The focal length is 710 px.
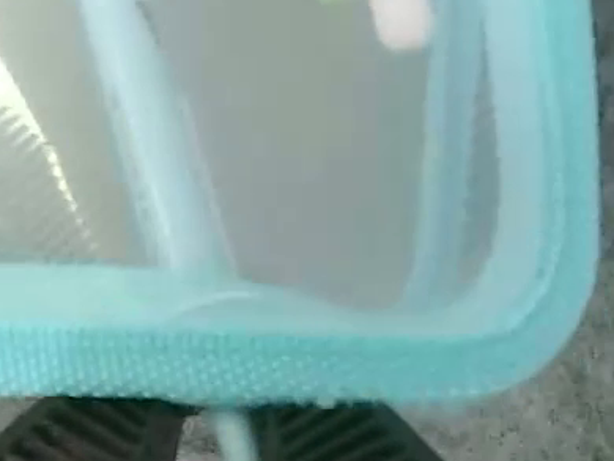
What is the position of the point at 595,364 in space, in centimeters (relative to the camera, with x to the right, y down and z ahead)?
(7.5, 3.5, 19.6)

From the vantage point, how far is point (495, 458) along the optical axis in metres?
0.20

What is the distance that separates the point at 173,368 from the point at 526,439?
0.427 feet

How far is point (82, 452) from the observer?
0.09 meters

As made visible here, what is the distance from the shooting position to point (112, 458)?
8.7cm

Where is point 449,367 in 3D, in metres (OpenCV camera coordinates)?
(0.021, 0.021, 0.111)

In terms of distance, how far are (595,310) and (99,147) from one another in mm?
132

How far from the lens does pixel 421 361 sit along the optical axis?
0.361 ft

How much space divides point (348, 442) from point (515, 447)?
0.406 feet

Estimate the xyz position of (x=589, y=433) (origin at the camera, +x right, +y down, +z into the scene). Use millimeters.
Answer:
(74, 54, 201)

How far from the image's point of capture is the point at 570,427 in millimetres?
200

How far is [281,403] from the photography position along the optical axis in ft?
0.34

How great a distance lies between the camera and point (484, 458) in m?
0.20

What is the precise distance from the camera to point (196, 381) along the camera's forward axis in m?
0.10

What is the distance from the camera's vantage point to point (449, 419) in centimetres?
19.8
